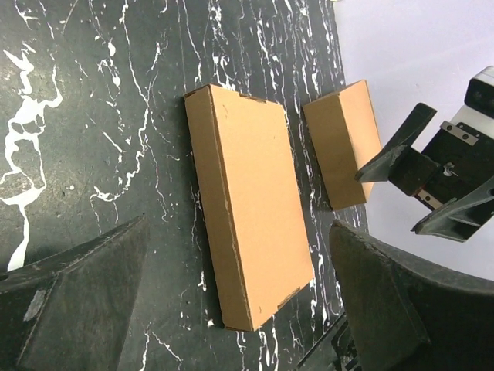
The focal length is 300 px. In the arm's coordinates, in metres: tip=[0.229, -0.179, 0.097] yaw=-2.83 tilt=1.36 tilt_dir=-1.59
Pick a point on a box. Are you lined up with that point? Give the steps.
Box: pixel (239, 131)
Spot straight below the gripper: (128, 238)
Error right in the image: about 0.074 m
Error up in the image: about 0.099 m
Image right, in the arm's axes = (cos(yaw), sin(yaw)) = (cos(-2.83), sin(-2.83)) = (-0.952, -0.307)
Image up, in the arm's axes = (-sin(yaw), cos(yaw)) = (0.307, -0.952)
Move = error right * image right + error up * image up = 0.074 * (-0.952, -0.307) + 0.099 * (0.307, -0.952) = (-0.040, -0.117) m
Goal = tip + move = (0.229, -0.179) + (-0.040, -0.117) = (0.189, -0.296) m
Distance to move = sqrt((-0.040)^2 + (-0.117)^2) = 0.124 m
Lined up (within 0.02 m)? 0.124 >= 0.02, so no
